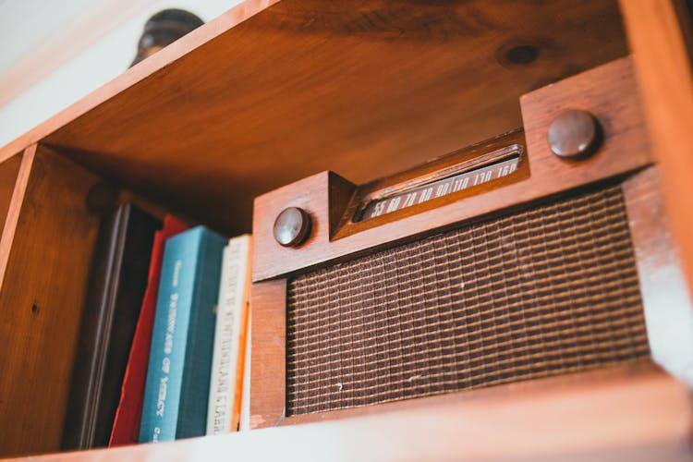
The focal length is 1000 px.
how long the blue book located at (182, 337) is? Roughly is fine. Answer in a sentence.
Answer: It measures roughly 20 cm.
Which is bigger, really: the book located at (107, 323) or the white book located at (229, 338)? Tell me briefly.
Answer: Larger one: the book.
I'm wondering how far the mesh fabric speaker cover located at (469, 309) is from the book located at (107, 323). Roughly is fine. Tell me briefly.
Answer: Approximately 40 cm.
